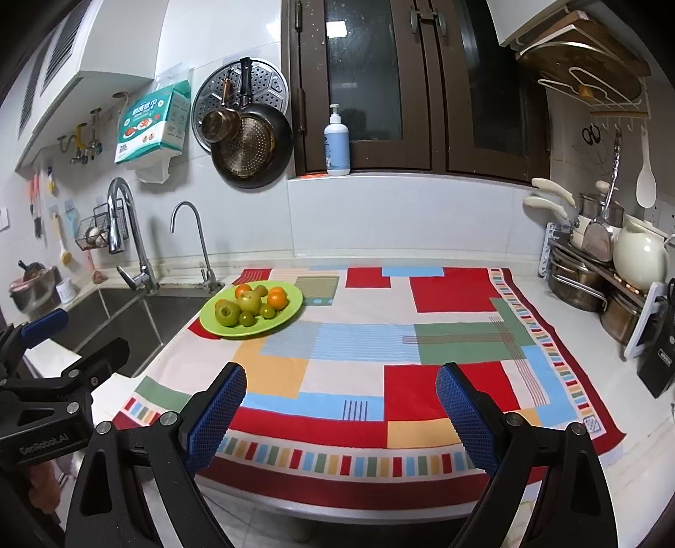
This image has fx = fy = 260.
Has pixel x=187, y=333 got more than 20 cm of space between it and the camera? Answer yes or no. Yes.
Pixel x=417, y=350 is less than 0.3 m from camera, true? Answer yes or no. No.
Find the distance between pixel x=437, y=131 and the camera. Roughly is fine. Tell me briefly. Pixel x=437, y=131 appears at a camera distance of 56 cm.
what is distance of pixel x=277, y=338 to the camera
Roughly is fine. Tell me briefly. Pixel x=277, y=338 lies at roughly 44 cm from the camera.
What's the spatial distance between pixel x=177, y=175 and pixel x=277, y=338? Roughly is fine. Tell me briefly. The straight-line distance between pixel x=177, y=175 and pixel x=277, y=338 is 60 cm.
